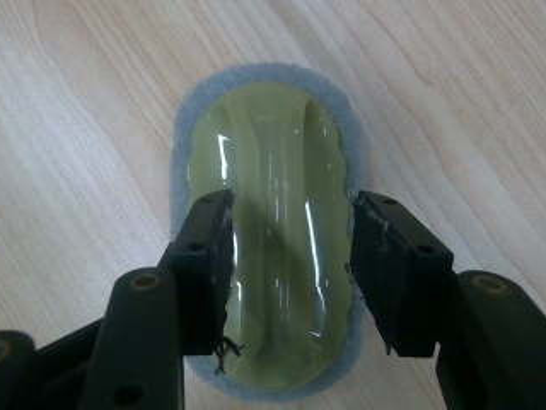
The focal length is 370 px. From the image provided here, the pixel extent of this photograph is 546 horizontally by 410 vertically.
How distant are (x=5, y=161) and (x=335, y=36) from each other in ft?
0.538

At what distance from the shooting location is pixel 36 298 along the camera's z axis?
0.533 ft

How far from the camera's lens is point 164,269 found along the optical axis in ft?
0.242

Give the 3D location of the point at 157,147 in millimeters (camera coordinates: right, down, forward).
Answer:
(-53, -26, 169)

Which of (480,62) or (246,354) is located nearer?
(246,354)

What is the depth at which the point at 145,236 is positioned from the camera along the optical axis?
0.167 m

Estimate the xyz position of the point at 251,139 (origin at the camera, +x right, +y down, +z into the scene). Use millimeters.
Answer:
(-8, -23, 129)

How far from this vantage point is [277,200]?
0.128 meters

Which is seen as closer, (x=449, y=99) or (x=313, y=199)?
(x=313, y=199)

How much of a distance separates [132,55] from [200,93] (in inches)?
1.91

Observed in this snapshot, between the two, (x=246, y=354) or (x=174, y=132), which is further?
(x=174, y=132)

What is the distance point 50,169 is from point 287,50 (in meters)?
0.123

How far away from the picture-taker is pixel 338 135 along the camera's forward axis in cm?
15.0

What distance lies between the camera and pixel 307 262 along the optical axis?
0.130 m

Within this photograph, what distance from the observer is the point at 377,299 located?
0.087 metres

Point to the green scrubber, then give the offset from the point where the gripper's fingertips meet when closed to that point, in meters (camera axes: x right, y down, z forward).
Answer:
(267,161), offset (-0.006, -0.024, 0.016)

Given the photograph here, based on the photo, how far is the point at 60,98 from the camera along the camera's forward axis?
0.548 feet

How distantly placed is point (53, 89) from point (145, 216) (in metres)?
0.073
